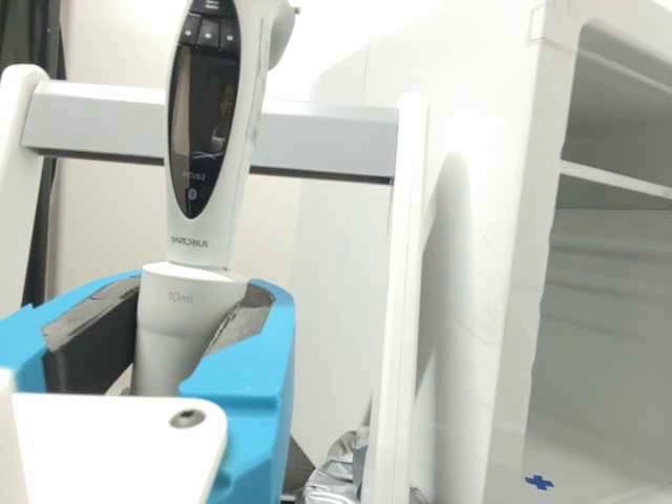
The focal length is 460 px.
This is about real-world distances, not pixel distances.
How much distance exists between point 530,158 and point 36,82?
33.1 centimetres

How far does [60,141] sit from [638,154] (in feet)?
1.784

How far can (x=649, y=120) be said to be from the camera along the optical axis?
46.9cm

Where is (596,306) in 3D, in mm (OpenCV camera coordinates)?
(299, 64, 539)

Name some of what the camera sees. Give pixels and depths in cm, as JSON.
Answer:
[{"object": "white rack", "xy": [327, 140], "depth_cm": 30.4}, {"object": "pipette", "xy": [205, 201], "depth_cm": 11.4}, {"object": "open cabinet", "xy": [525, 189], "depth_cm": 28.2}]

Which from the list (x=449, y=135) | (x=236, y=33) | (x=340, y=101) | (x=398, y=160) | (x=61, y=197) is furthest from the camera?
(x=61, y=197)

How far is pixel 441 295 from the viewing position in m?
0.333

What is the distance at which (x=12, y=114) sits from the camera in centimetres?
30.4

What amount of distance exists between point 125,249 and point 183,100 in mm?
1083

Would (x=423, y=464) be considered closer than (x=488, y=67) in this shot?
No

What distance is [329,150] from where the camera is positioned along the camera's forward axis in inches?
11.94

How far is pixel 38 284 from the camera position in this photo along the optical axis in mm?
1058

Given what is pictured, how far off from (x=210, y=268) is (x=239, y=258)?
0.999 metres

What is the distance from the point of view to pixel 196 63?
10.8 cm

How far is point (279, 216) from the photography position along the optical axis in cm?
109.2

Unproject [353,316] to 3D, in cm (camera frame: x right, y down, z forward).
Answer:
(1.2, 6.2, 43.5)

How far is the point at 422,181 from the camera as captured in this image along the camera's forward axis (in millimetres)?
293

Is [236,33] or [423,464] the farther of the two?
[423,464]
